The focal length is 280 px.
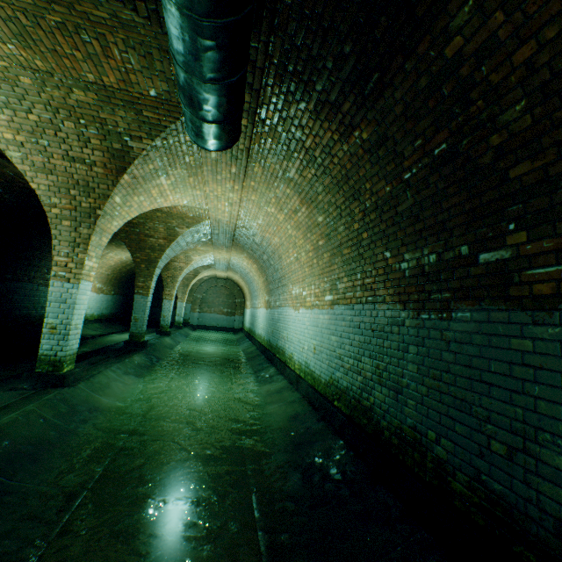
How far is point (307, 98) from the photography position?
132 inches

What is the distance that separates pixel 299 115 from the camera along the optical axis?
12.0ft

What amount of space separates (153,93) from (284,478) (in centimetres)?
521

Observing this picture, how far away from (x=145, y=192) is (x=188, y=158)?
50.2 inches

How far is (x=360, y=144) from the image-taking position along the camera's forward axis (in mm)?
3336

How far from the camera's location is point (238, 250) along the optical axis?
41.5ft

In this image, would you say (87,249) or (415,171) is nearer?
(415,171)

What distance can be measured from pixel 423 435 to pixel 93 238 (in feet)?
19.3

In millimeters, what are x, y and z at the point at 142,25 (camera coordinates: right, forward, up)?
(-1366, 2775, 2528)

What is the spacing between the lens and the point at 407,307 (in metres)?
3.10

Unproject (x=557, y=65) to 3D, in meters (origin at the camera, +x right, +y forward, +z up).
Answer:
(1.60, 1.63, 1.25)

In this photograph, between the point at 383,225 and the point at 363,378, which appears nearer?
the point at 383,225

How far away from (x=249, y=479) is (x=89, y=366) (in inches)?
203

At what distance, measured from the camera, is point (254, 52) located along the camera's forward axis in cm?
290

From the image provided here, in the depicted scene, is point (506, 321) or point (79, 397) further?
point (79, 397)

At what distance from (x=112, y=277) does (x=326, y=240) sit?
60.0 ft

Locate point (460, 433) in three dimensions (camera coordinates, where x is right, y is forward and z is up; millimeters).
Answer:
(1465, 2293, -1243)

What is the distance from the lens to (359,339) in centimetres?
409

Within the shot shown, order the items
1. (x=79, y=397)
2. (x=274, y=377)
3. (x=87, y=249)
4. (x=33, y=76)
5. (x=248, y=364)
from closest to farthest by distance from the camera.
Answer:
1. (x=33, y=76)
2. (x=79, y=397)
3. (x=87, y=249)
4. (x=274, y=377)
5. (x=248, y=364)

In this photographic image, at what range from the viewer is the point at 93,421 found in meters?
4.32

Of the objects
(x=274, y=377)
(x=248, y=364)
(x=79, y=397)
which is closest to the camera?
(x=79, y=397)

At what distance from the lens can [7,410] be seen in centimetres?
373

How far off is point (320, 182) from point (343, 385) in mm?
3248
